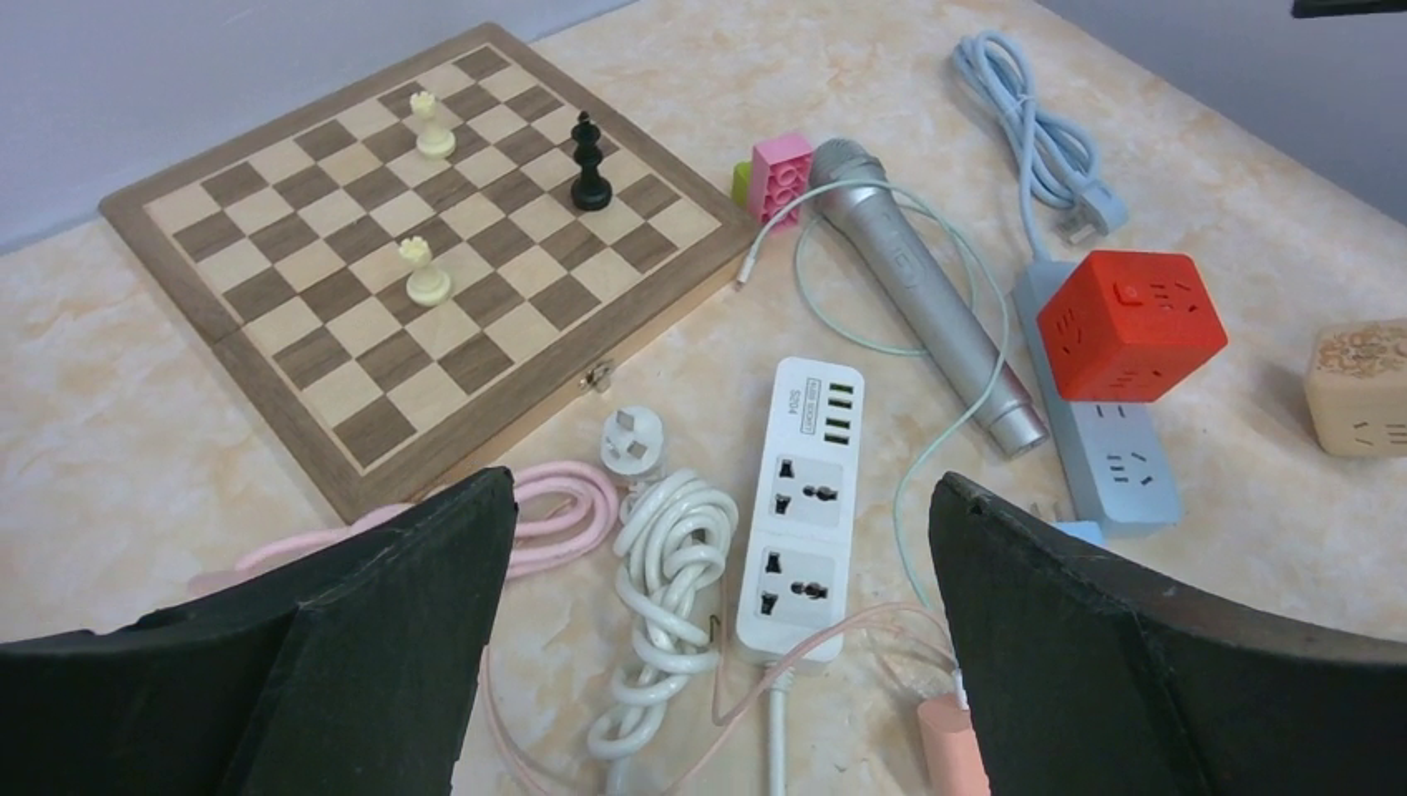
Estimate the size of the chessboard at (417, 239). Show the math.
Real span ≈ 29.0 cm
Edges: (234, 379), (599, 101)
Span in pixels = √((599 - 234)² + (379 - 101)²) = 459 px
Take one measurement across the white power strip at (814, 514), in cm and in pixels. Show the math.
Real span ≈ 4.8 cm
Edges: (755, 506), (852, 520)
Span in pixels = √((852 - 755)² + (520 - 506)²) = 98 px
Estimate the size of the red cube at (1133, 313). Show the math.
Real span ≈ 8.1 cm
Edges: (1133, 252), (1133, 402)
Span in pixels = 402 - 252 = 150 px
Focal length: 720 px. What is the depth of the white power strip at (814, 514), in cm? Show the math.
Distance from the camera = focal length × real span / span in pixels = 720 × 4.8 / 98 = 35.3 cm
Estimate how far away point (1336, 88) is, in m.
0.558
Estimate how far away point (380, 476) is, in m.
0.351
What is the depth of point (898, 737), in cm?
32.9
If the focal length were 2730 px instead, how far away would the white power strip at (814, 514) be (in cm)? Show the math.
Distance from the camera = focal length × real span / span in pixels = 2730 × 4.8 / 98 = 133.7 cm
